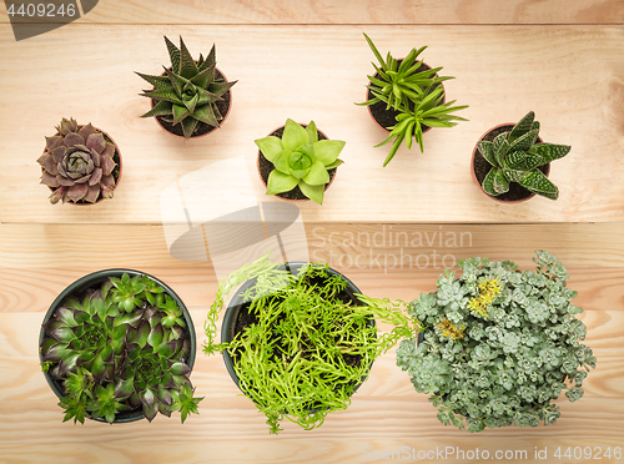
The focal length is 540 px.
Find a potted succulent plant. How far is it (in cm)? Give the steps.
Location: (300, 339)
Edge pixels: (207, 322), (409, 334)
Size in pixels = sqrt((409 - 207)^2 + (334 - 322)^2) = 202 px
True size ≈ 14.8 cm
Distance = focal length * true size / size in pixels = 540 * 14.8 / 202 = 39.6 cm
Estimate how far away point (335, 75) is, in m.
0.423
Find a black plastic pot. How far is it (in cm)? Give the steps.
Location: (95, 283)
Edge pixels: (39, 354), (181, 302)
Size in pixels = sqrt((181 - 39)^2 + (354 - 302)^2) = 151 px
True size ≈ 11.2 cm
Distance = focal length * true size / size in pixels = 540 * 11.2 / 151 = 40.1 cm
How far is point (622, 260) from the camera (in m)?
0.457
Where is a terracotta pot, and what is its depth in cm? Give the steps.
Location: (200, 125)
Edge pixels: (166, 131), (231, 97)
Size in pixels = sqrt((231 - 166)^2 + (131 - 97)^2) = 73 px
True size ≈ 5.7 cm
Distance = focal length * true size / size in pixels = 540 * 5.7 / 73 = 42.2 cm
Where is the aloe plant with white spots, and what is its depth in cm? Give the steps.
Location: (521, 160)
Edge pixels: (488, 162), (569, 150)
Size in pixels = sqrt((569 - 488)^2 + (162 - 150)^2) = 82 px
True size ≈ 6.0 cm
Distance = focal length * true size / size in pixels = 540 * 6.0 / 82 = 39.5 cm
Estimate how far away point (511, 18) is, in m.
0.429
